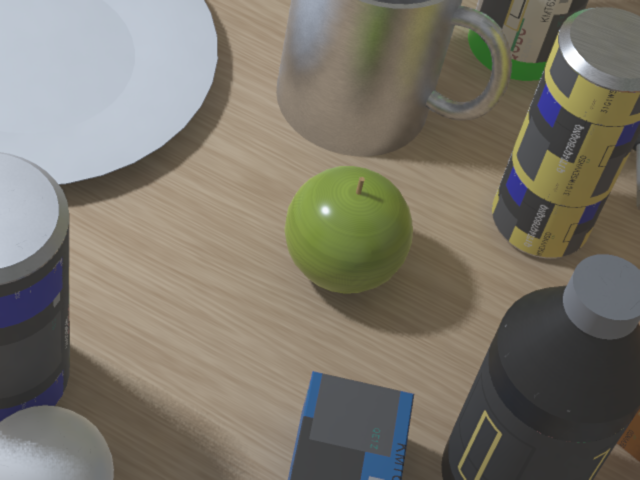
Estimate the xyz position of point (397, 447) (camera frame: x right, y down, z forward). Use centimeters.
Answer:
(3.3, 8.9, 58.7)

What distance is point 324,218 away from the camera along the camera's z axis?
2.096 feet

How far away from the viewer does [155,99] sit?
28.49 inches

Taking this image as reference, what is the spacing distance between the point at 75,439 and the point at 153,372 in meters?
0.091

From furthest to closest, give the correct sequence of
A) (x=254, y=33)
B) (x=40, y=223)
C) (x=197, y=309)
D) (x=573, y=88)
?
(x=254, y=33) > (x=197, y=309) > (x=573, y=88) > (x=40, y=223)

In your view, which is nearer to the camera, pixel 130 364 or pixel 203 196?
pixel 130 364

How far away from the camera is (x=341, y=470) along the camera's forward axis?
1.893ft

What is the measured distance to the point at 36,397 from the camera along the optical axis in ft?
1.940

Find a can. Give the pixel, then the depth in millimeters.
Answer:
[573, 135], 634 millimeters

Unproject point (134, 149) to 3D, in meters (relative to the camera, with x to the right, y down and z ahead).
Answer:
(-0.094, -0.046, 0.697)

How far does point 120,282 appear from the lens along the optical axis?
664 millimetres

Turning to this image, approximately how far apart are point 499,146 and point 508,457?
23.8cm

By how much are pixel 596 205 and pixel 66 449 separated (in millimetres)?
290

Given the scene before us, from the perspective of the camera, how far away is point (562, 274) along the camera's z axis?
2.316 feet

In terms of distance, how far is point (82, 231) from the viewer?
67.9 centimetres

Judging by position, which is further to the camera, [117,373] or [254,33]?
[254,33]

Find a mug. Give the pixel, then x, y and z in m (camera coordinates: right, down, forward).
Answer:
[377, 70], at (0.029, -0.084, 0.682)

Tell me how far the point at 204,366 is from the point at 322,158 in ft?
0.480

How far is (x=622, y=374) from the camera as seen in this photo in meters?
0.525
